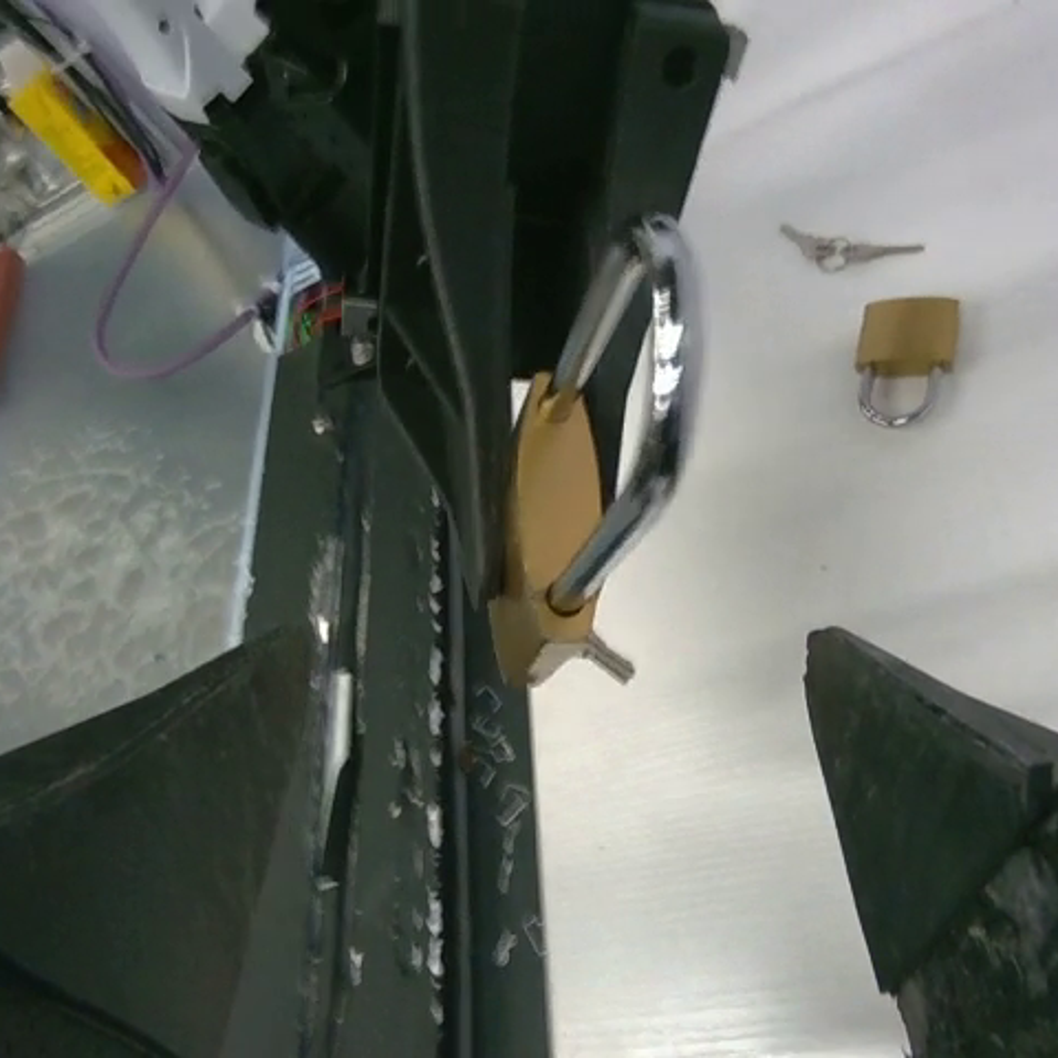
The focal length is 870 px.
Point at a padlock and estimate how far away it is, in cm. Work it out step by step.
Location: (909, 340)
Edge pixels: (856, 362), (953, 362)
Size in pixels = 953 - 856 = 97 px
True size ~ 3.6 cm
Distance = focal length * true size / size in pixels = 870 * 3.6 / 97 = 32.3 cm
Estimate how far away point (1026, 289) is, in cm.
34.6
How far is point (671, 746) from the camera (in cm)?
32.4
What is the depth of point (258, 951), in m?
0.357
